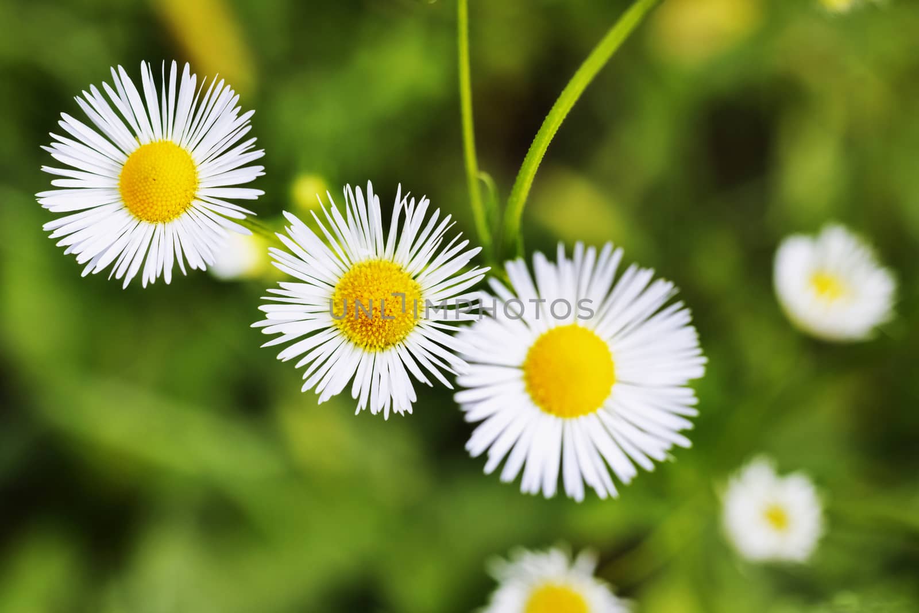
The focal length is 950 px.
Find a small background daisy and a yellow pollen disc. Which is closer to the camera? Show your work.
Small background daisy: pixel (833, 285), depth ≈ 11.0 cm
Yellow pollen disc: pixel (569, 371), depth ≈ 6.7 cm
Depths: 6.7 < 11.0
Closer to the camera: yellow pollen disc
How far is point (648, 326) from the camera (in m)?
0.068
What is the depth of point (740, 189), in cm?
13.6
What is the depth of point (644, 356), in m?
0.068
